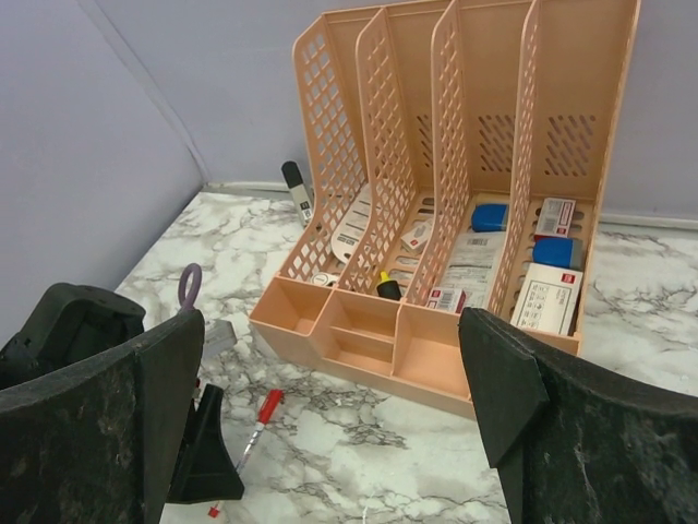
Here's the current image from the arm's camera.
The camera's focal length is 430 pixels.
**Based on this photo, what's the distance between the spot at (662, 301) and the spot at (335, 73)?
1. 856 mm
2. 459 mm
3. 246 mm
4. 132 mm**
2.

**How far off is the spot at (214, 369) from the spot at (610, 423)?
1. 2031 mm
2. 544 mm
3. 282 mm
4. 1051 mm**
2.

**Say whether the spot at (154, 131) is located less than 300 mm from the camera that shot this.
1. No
2. Yes**
1.

**Please identify which of the spot at (176, 507) and the spot at (525, 405) is nearest the camera.
1. the spot at (176, 507)
2. the spot at (525, 405)**
2.

**What is the depth value of the spot at (610, 423)?
1. 103 mm
2. 65 mm**
2.

